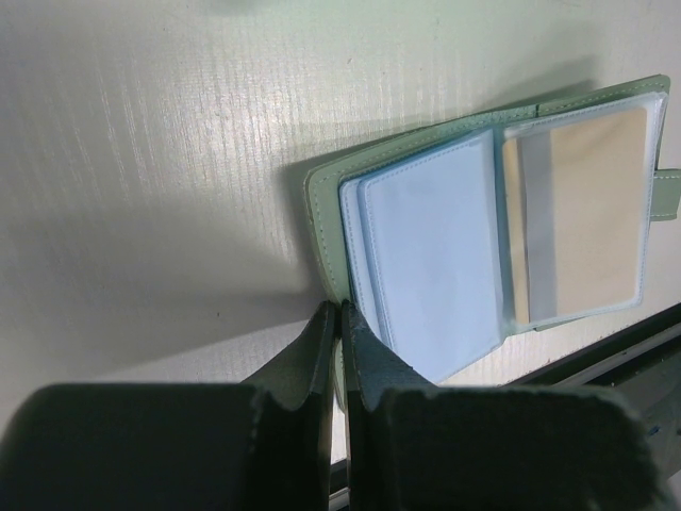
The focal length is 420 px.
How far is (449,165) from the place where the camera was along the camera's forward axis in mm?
147

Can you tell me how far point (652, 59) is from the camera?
19.2cm

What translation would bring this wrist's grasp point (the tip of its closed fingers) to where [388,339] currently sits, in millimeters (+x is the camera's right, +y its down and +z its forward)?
(21, 11, 7)

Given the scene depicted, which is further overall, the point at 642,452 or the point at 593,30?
the point at 593,30

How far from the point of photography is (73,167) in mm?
108

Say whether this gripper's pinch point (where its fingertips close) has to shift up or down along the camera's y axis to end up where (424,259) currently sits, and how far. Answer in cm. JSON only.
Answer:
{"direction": "up", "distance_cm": 1.9}

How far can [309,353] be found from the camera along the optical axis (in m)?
0.094

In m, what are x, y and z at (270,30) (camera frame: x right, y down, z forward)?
(-0.019, -0.068, 0.119)

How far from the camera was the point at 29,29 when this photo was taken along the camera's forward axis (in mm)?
96

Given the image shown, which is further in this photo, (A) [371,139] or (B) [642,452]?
(A) [371,139]

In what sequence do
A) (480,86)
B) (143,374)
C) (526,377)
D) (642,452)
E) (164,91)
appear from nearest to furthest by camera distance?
(642,452) < (164,91) < (143,374) < (480,86) < (526,377)

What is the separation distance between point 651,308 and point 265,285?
25.7 cm

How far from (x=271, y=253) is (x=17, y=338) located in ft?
0.248

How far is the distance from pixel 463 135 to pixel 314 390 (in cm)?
11.5

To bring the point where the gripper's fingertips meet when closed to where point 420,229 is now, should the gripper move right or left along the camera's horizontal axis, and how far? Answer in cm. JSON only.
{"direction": "right", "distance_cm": 3.2}

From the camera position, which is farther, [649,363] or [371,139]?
[649,363]

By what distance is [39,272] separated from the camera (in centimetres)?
11.2

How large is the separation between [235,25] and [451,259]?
107mm

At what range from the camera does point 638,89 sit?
0.499 ft

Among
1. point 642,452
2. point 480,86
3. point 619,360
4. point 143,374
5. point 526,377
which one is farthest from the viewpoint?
point 619,360

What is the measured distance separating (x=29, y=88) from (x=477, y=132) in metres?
0.136

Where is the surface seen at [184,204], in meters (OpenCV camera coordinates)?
(-0.045, -0.018, 0.123)

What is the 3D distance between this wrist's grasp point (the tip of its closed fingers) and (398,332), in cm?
2.8

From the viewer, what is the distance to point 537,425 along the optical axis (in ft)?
0.099

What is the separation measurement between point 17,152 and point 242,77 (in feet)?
0.199

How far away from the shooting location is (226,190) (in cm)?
12.6

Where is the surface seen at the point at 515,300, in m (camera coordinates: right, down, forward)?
(0.078, 0.016, 0.178)
